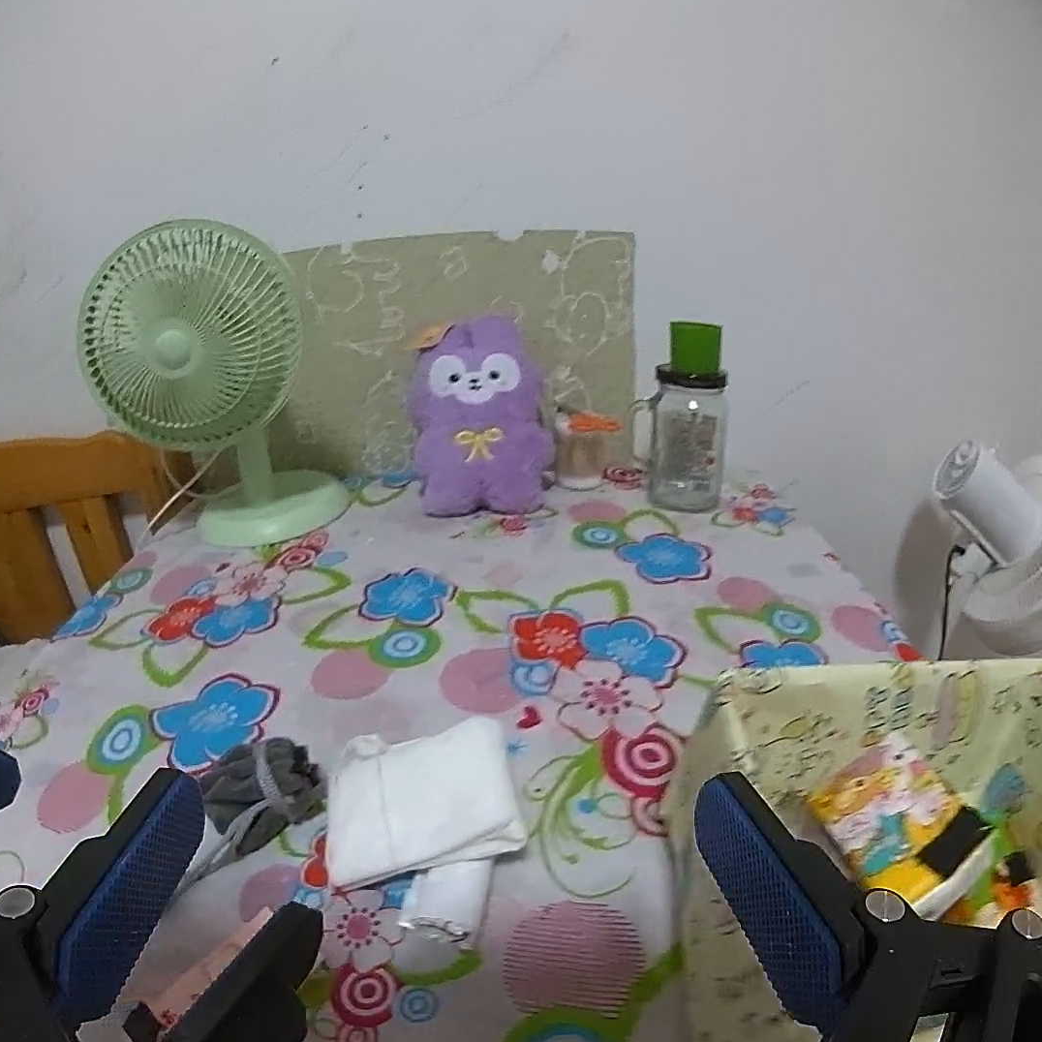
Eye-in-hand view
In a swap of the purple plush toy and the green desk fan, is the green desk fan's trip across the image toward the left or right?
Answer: Right
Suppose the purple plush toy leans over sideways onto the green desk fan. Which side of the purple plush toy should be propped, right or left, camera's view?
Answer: Left
